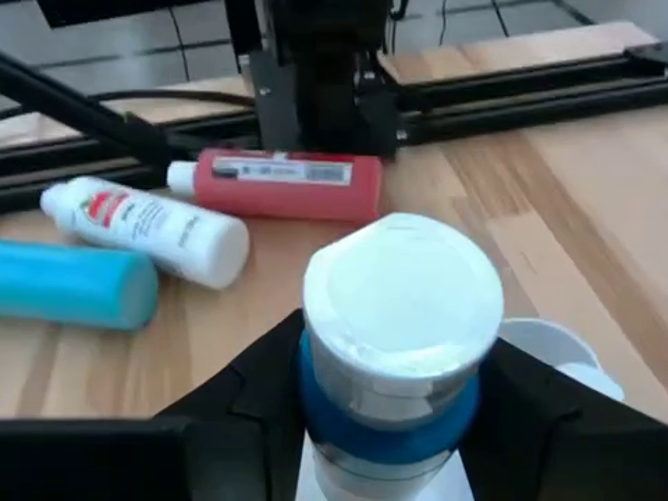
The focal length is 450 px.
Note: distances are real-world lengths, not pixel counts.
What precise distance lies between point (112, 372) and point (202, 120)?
248mm

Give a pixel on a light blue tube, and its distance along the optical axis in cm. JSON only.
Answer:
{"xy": [35, 279], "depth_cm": 27.7}

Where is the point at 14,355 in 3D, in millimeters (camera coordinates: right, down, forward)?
(-207, 68, 289)

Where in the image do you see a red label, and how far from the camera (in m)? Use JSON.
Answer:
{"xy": [106, 208], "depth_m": 0.308}

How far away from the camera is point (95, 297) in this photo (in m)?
0.27

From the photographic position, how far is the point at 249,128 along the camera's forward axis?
41.8 cm

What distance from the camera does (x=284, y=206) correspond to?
0.34 meters

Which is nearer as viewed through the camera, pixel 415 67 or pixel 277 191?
pixel 277 191

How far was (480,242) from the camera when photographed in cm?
33.2

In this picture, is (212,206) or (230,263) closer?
(230,263)

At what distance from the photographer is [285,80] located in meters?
0.45

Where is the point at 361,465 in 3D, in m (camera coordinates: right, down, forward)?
(0.005, 0.037, 0.077)

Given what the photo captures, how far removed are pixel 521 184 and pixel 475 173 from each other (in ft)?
0.12

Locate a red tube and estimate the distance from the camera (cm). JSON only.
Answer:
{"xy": [285, 184], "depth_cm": 32.6}

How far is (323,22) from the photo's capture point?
1.002ft

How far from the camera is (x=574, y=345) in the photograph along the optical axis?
18.5 cm

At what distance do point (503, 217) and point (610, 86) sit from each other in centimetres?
20.3

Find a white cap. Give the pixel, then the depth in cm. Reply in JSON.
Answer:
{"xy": [401, 301], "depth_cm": 6.7}

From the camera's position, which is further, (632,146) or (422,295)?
(632,146)

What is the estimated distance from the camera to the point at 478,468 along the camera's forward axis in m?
0.08

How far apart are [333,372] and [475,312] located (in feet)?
0.07
